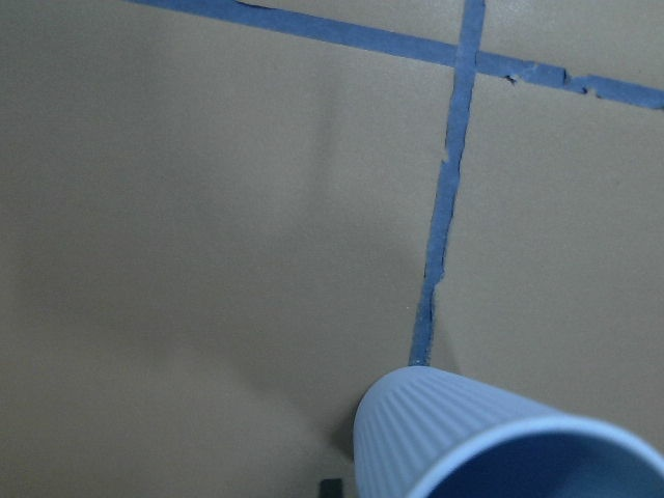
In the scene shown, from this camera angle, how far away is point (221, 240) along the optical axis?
20.5cm

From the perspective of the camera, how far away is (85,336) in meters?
0.20

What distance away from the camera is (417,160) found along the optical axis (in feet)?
0.70

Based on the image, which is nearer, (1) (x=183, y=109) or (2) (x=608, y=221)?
(1) (x=183, y=109)

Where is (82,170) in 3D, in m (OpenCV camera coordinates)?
(-0.103, -0.033, 0.199)

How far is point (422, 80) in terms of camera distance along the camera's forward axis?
0.21 metres

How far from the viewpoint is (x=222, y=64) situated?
0.673 feet

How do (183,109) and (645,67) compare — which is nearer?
(183,109)

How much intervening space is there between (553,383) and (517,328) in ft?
0.10

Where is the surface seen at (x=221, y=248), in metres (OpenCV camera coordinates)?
(-0.047, -0.001, 0.205)

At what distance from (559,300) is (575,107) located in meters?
0.09

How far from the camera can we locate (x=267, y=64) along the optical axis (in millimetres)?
207

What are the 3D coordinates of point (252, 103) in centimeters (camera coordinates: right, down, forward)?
(-3.4, -6.4, 20.7)

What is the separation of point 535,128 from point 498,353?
0.10 m

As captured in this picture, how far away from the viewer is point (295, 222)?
8.21 inches

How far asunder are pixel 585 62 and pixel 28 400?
284mm

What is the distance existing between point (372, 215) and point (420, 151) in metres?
0.04

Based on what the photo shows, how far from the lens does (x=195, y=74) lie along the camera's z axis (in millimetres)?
204

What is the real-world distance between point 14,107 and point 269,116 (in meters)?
0.10

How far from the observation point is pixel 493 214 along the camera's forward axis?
0.22 m
